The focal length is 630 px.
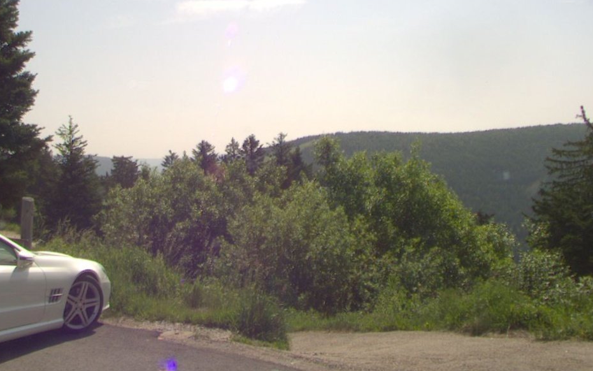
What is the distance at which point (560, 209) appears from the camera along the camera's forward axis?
54.5 metres

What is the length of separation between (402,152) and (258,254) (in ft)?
19.1

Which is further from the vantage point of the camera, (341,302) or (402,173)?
(402,173)

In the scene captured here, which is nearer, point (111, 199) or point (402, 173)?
point (402, 173)

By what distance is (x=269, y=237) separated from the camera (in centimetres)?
1434

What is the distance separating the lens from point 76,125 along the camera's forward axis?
97.3 feet

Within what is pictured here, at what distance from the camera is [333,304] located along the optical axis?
14.7m

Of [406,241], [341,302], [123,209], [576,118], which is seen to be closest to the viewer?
[341,302]

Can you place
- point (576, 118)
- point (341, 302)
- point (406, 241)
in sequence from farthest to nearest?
point (576, 118) → point (406, 241) → point (341, 302)

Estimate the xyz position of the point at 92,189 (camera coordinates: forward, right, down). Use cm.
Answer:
(3032, -1026, 22)

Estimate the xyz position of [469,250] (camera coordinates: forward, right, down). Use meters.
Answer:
(18.14, 4.62, 1.70)

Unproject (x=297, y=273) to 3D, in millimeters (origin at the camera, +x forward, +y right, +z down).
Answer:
(15313, -4, 2038)

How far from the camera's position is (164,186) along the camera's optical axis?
24146 millimetres

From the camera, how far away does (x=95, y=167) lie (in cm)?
2989

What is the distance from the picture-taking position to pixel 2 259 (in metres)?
5.93

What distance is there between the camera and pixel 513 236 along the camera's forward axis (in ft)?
65.2

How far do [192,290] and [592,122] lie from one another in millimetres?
55113

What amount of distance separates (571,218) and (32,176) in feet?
148

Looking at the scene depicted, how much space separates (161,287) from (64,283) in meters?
2.73

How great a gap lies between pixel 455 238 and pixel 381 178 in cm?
254

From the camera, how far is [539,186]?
59241 millimetres

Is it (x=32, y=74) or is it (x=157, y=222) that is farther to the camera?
(x=157, y=222)

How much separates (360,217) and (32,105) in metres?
10.8
